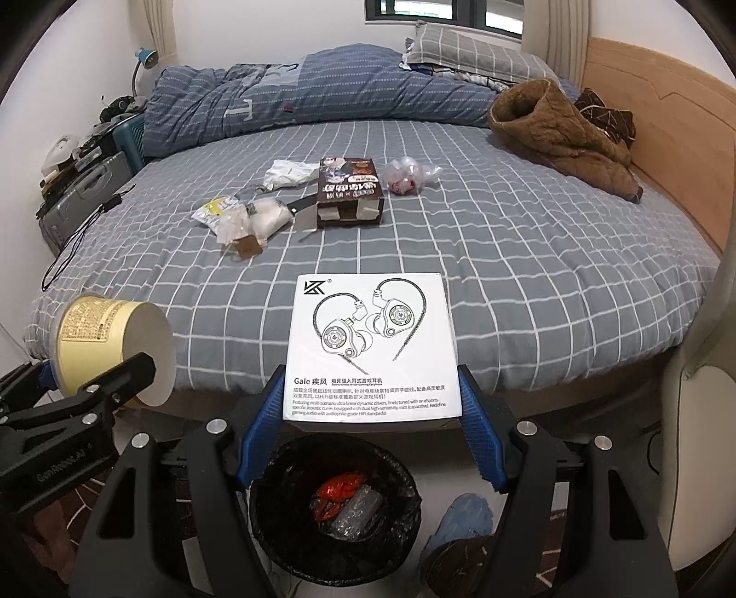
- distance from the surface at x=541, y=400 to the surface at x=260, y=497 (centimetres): 49
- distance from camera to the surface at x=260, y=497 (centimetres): 37
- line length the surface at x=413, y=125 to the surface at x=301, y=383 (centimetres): 97
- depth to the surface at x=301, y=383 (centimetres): 10
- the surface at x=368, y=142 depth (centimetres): 69
